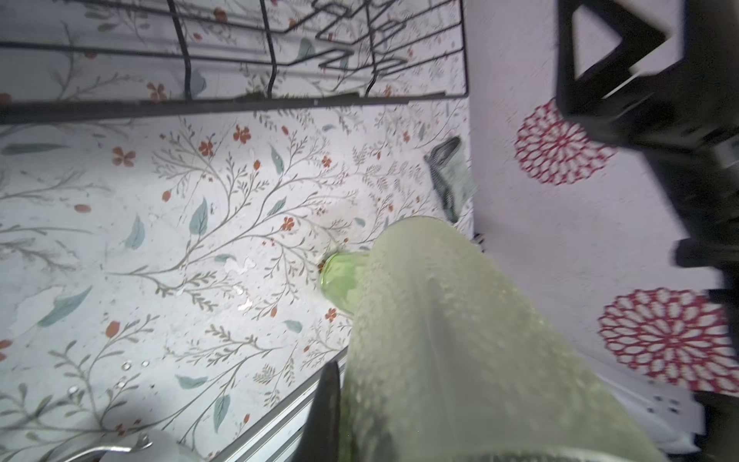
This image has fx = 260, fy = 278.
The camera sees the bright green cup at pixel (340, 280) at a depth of 29.2 centimeters.
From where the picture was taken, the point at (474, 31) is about 60.3 centimeters away.
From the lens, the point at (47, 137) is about 16.5 centimeters away.
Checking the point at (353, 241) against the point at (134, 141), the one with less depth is the point at (134, 141).
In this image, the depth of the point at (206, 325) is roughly 23.9 centimeters.
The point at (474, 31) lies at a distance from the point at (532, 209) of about 41.5 centimeters.
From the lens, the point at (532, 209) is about 61.4 centimeters away.
